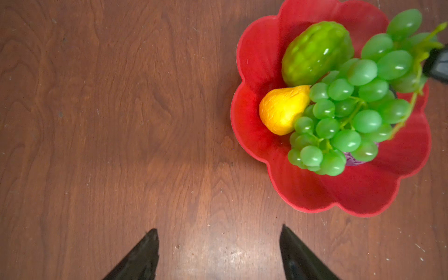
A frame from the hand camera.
### gripper cam: up or down to line up with the lemon? Reply in plain English.
Pointing the TCP at the lemon means moving it in the image up.

### What distance along the pointing axis separates the jaws from the lemon? [centimetres] A rough figure will do. Reply in plain English.
The axial distance from the jaws to the lemon is 11 cm.

### Is the lemon positioned to the left or right of the gripper in this frame? Reply in plain English.
With the gripper as reference, the lemon sits to the right.

### How far is the red fruit bowl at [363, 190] beyond where the jaws currently end, along the gripper axis? [centimetres] A rough figure will do. Reply in plain English.
The along-axis distance from the fingertips to the red fruit bowl works out to 8 cm.

### Tell me the sideways distance I'd have to cover to line up with the red fruit bowl. [centimetres] A rough figure will do. Reply in plain English.
To line the gripper up with the red fruit bowl, it needs to move 17 cm to the right.

